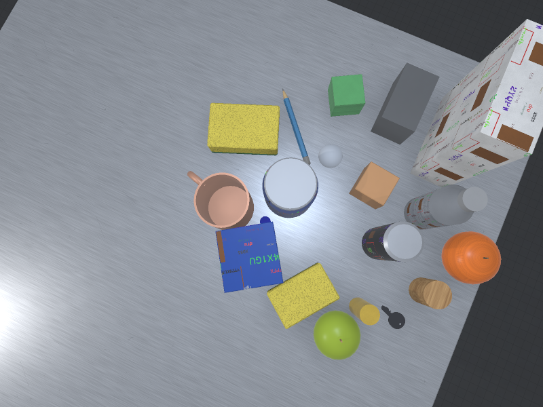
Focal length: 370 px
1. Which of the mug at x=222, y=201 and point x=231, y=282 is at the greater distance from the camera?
The mug at x=222, y=201
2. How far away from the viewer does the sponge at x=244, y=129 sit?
Around 59.5cm
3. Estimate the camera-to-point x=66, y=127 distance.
Around 64.3cm
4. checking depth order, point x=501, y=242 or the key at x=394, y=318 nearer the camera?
The key at x=394, y=318
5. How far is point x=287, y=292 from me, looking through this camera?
Around 57.1cm
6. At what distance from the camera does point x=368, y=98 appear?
Around 64.0cm
